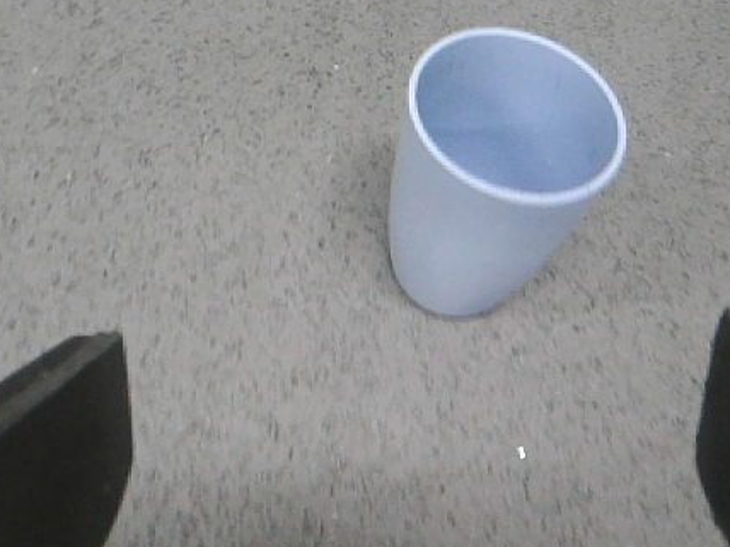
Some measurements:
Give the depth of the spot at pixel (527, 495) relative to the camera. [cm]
32.3 cm from the camera.
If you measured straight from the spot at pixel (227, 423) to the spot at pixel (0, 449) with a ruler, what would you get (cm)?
Straight line: 24.6 cm.
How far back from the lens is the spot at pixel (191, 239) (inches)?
Somewhere near 14.1 in.
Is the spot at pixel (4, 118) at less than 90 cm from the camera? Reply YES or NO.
YES.
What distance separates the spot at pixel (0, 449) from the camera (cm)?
Close to 7.9 cm.
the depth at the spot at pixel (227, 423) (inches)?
12.6 in or so.
